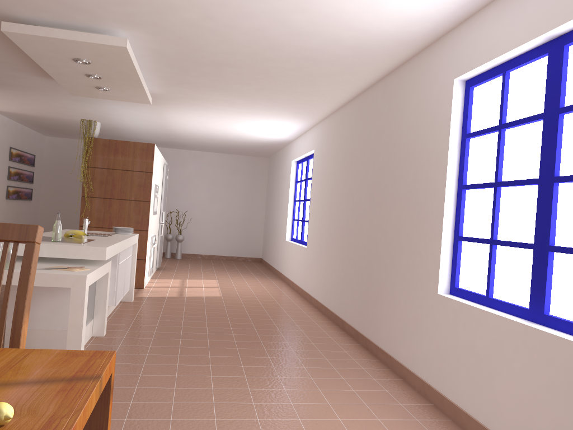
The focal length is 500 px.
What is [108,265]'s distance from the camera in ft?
13.8

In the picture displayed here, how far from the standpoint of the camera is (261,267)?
1061 cm

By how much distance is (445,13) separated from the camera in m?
3.13

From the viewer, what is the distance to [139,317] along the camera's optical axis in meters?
5.06

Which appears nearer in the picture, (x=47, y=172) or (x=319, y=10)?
(x=319, y=10)

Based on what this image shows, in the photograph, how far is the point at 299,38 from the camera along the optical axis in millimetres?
3760

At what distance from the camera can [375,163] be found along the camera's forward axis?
465 cm

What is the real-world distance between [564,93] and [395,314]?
2.12 meters

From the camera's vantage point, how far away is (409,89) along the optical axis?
158 inches

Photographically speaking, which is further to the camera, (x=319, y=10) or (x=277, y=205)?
(x=277, y=205)

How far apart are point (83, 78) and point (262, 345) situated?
10.3 feet

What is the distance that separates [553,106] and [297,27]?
6.02 ft

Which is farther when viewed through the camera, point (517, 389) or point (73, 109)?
point (73, 109)

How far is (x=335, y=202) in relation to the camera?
591cm

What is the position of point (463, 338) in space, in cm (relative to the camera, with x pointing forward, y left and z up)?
(296, -105, -73)

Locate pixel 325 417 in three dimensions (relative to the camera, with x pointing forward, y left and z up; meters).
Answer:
(2.87, -0.23, -1.17)

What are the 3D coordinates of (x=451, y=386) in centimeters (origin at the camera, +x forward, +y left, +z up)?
(304, -101, -105)

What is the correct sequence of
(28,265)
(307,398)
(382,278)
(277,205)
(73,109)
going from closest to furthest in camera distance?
(28,265) → (307,398) → (382,278) → (73,109) → (277,205)

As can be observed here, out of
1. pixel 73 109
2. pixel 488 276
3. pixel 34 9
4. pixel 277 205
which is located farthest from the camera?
pixel 277 205

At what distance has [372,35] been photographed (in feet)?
11.8

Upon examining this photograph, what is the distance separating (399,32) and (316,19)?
0.60 metres

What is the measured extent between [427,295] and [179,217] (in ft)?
28.8

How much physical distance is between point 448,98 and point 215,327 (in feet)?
9.94
